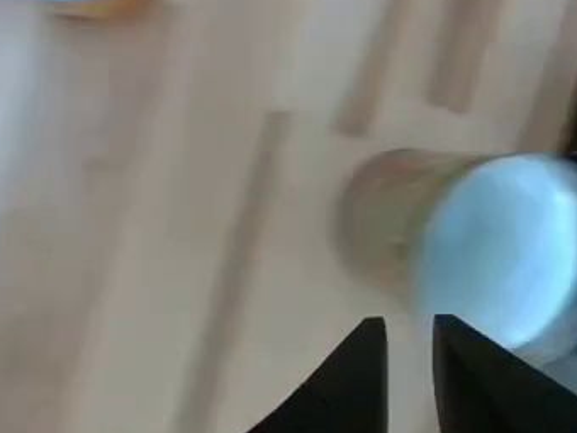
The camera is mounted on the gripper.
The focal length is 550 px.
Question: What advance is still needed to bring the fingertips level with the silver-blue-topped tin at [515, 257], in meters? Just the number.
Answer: 0.051

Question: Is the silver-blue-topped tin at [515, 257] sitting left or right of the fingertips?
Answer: right

